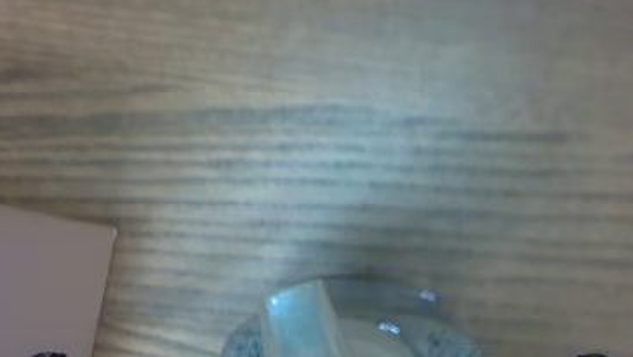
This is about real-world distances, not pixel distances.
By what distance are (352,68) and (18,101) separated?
170 millimetres

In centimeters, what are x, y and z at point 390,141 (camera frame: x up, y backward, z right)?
(1.7, -26.9, 3.5)

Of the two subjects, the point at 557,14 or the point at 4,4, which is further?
the point at 4,4

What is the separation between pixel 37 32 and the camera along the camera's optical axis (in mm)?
287

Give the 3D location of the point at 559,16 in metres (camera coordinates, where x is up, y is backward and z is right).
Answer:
(0.076, -0.266, 0.114)

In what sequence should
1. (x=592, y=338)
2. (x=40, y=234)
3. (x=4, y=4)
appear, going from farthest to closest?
(x=4, y=4), (x=592, y=338), (x=40, y=234)

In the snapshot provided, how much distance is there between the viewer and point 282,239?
27.0 cm

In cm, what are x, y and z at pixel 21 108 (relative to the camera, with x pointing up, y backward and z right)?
(3.5, -28.5, -15.0)

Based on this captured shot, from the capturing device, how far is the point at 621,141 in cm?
26.0

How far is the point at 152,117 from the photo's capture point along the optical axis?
0.28 metres

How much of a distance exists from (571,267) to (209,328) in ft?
0.56

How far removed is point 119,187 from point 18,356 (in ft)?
0.31

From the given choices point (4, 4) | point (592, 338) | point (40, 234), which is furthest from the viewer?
point (4, 4)

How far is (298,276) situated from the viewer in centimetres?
26.9

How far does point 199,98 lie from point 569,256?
0.19 metres

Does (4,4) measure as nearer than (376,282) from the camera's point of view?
No

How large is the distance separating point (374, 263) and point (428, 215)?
34mm

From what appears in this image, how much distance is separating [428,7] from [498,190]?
93mm

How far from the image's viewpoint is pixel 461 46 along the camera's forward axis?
0.882 ft

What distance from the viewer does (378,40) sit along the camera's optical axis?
272 mm

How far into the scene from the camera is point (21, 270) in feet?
0.66

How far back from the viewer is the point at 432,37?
27.0cm
